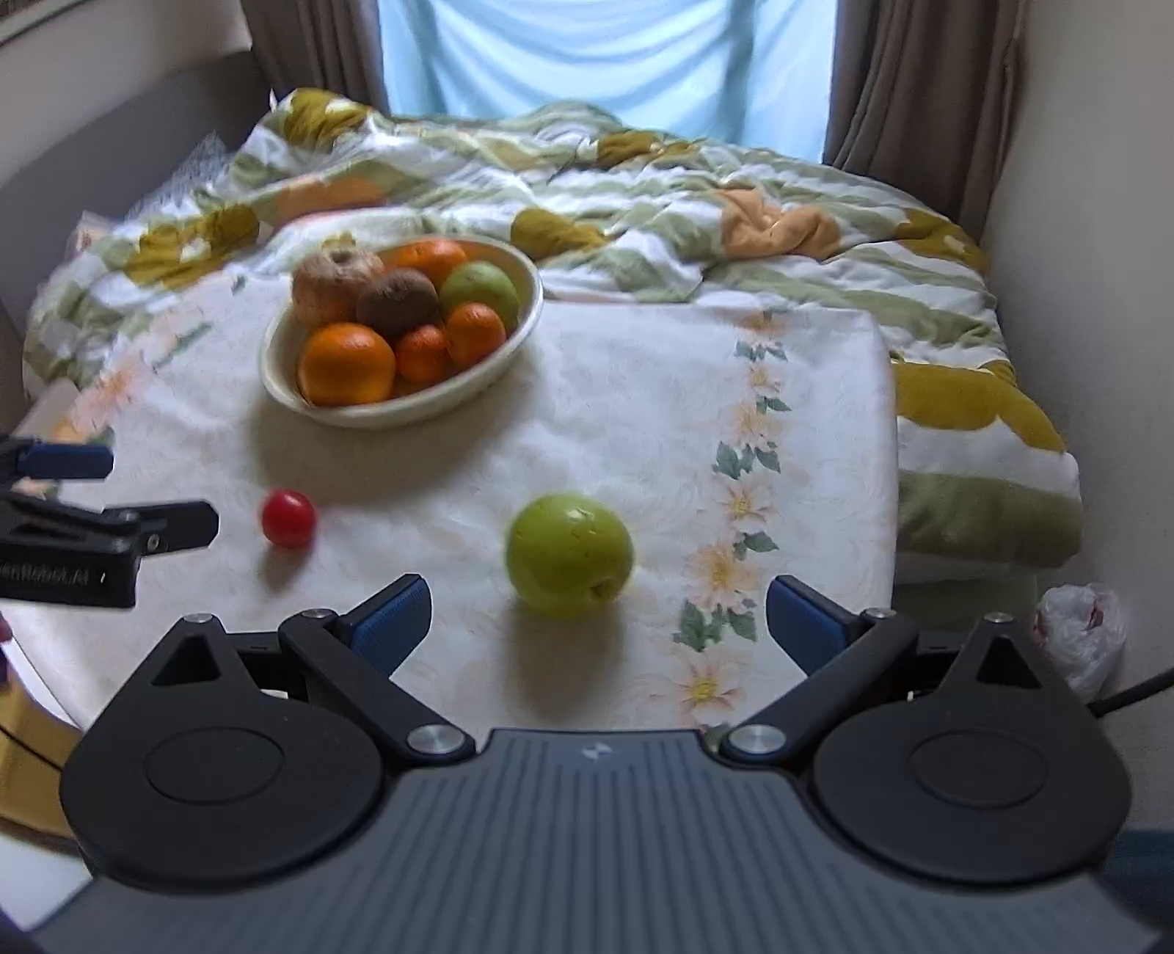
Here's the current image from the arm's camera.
The green fruit at (569, 551) is approximately 5.1 cm in width.
Measured from the camera, the small red fruit at (287, 514) is 24.1 cm away.
Between the green fruit at (569, 551) and the bowl, the object deeper in the scene is the bowl.
